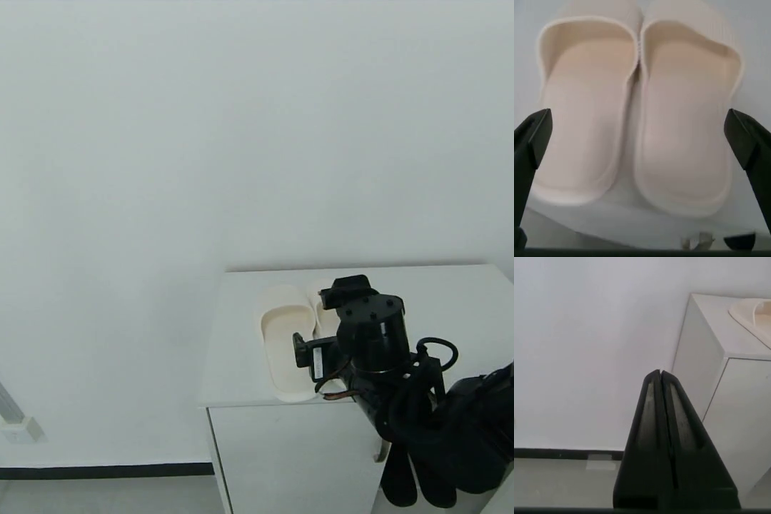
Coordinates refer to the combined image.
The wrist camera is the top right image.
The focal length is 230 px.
line length point (670, 124) to the cream slippers at (590, 143): 62 millimeters
point (589, 116) depth: 179 millimeters
proximity winner point (768, 187) vs the cream slippers at (590, 143): point (768, 187)
range to point (726, 30): 200 millimeters
point (583, 35) distance from lens: 190 millimeters
